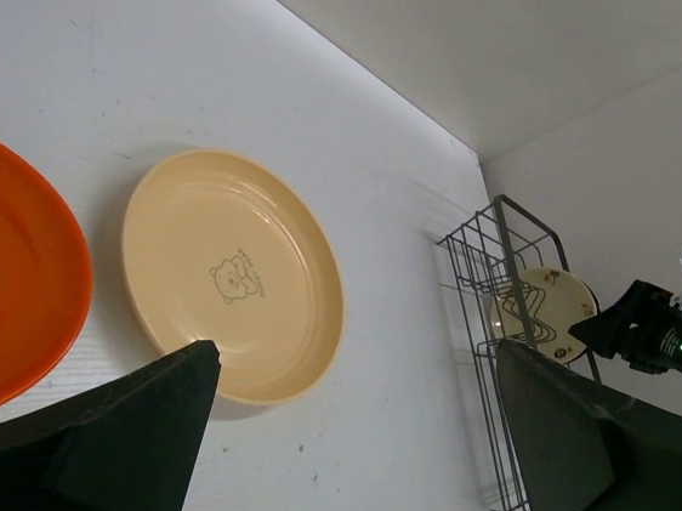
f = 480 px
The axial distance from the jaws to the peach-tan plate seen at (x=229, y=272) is 0.165 metres.
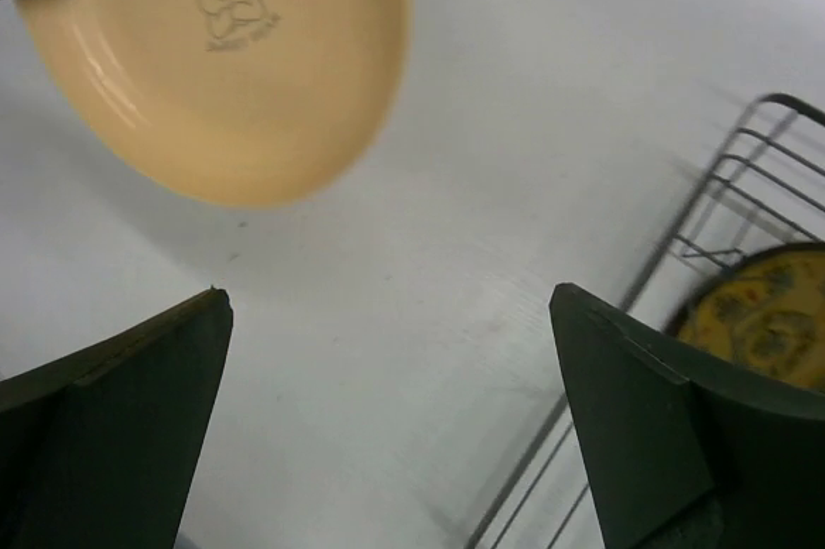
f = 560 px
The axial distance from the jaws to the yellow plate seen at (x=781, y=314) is 0.102 metres.
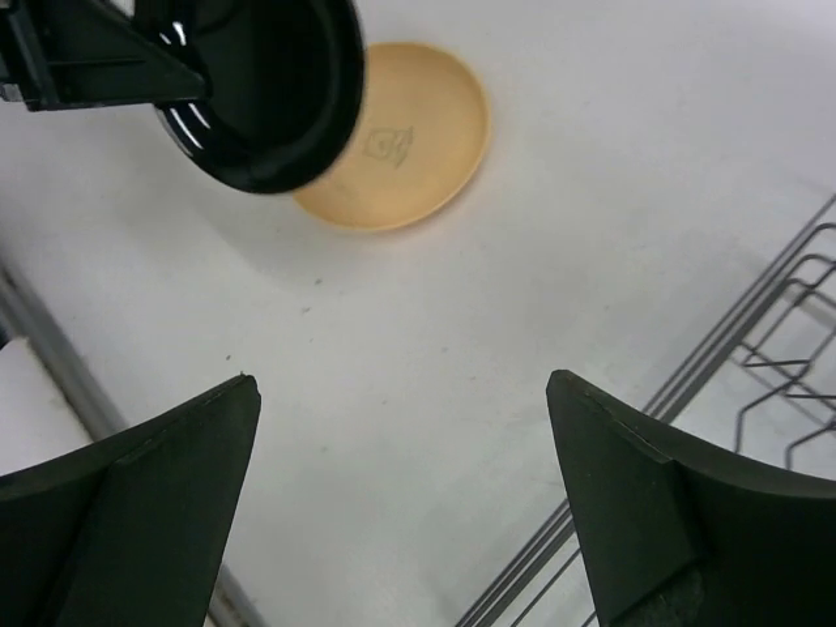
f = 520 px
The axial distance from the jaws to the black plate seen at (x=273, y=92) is 0.221 metres.
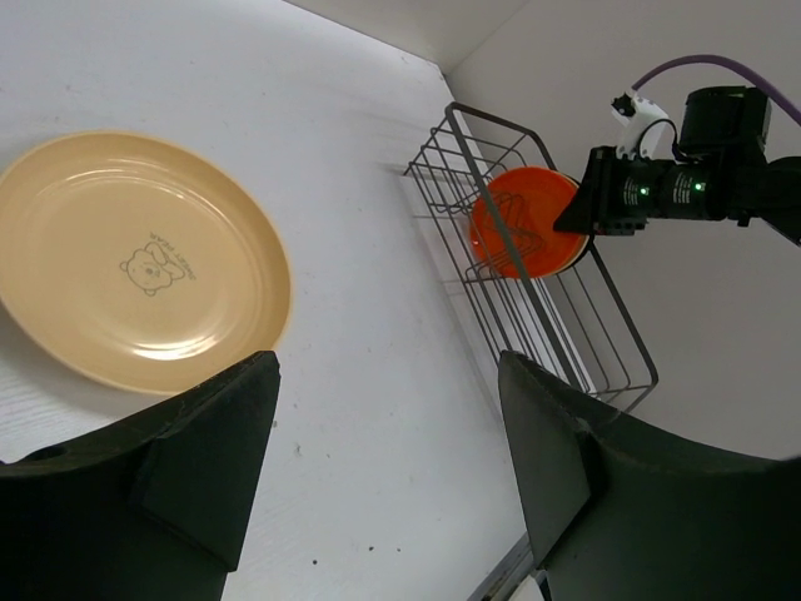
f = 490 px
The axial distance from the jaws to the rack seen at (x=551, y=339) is 0.208 metres.
